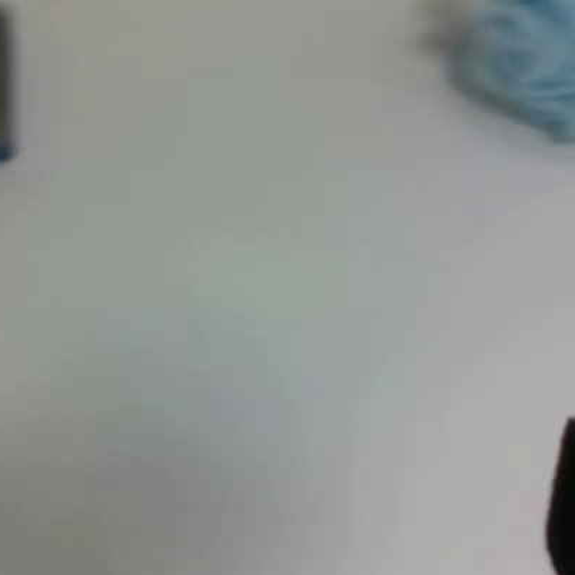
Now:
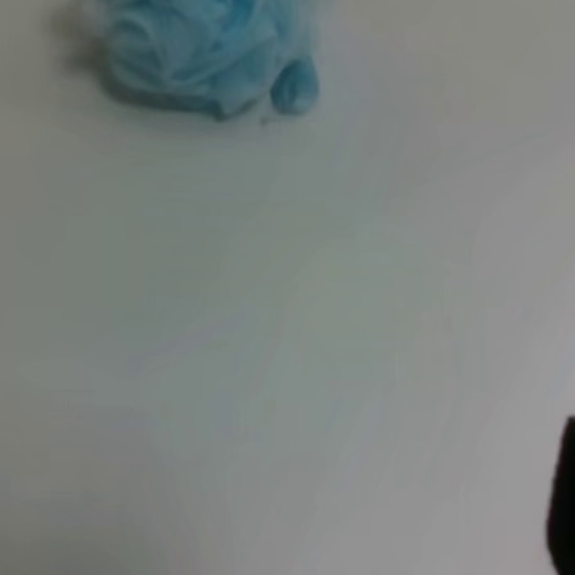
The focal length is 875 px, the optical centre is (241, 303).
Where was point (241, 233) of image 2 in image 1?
[543, 260]
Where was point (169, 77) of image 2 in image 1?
[525, 84]
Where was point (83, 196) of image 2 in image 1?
[398, 174]
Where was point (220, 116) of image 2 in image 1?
[560, 137]
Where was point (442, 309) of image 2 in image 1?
out of view
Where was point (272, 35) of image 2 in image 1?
out of view
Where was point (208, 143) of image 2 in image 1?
[538, 160]
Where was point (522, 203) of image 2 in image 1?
out of view
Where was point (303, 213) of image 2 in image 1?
out of view
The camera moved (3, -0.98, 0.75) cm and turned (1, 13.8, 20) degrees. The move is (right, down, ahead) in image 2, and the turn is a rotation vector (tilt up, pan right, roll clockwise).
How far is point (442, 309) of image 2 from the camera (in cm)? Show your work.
In image 1: out of view, so can't triangulate
Depth by eye ~ 44.5 cm
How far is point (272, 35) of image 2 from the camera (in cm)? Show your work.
In image 1: out of view, so can't triangulate
Depth by eye ~ 48.3 cm
